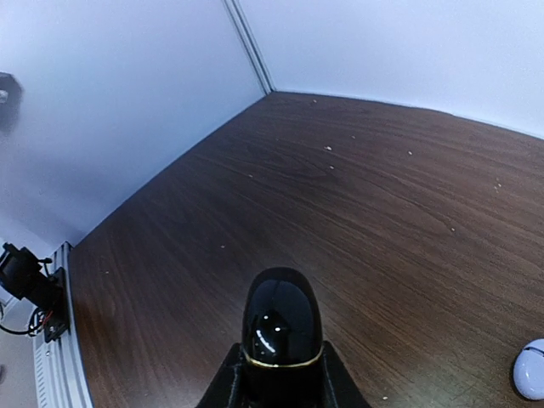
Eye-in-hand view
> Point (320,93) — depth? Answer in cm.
69.5
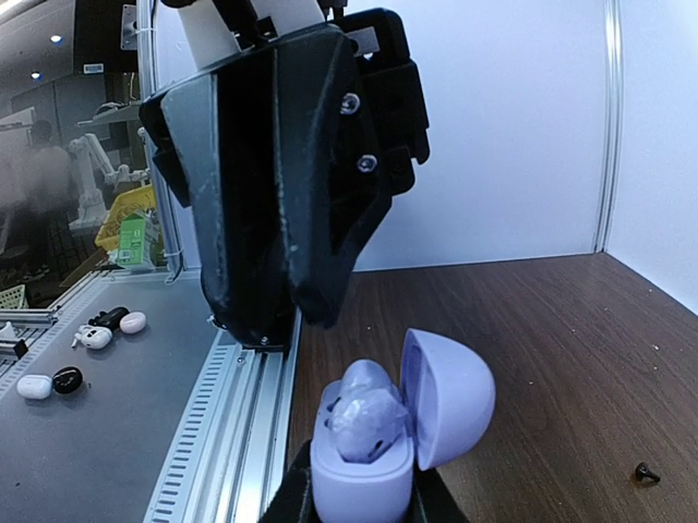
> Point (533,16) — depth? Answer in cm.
60.1
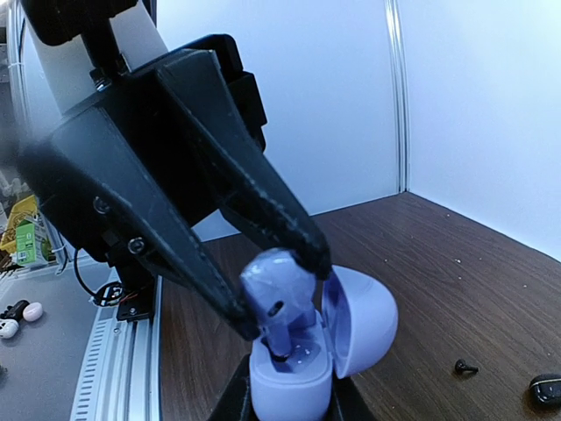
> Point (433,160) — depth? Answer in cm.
75.5
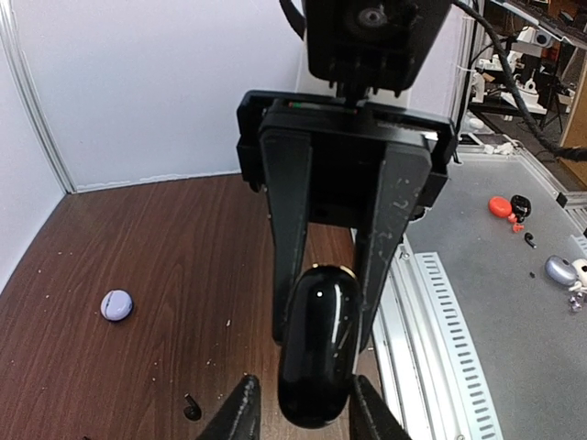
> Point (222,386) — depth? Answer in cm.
32.2
